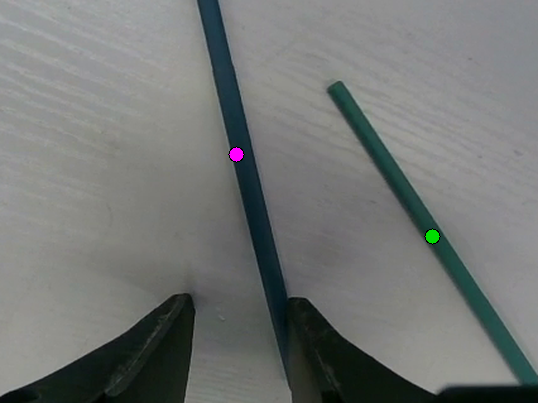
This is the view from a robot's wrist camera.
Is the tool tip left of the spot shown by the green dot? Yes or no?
yes
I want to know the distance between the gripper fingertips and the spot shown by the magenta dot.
4.5 centimetres in a straight line.
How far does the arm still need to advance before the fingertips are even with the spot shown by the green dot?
Close to 1.8 centimetres.
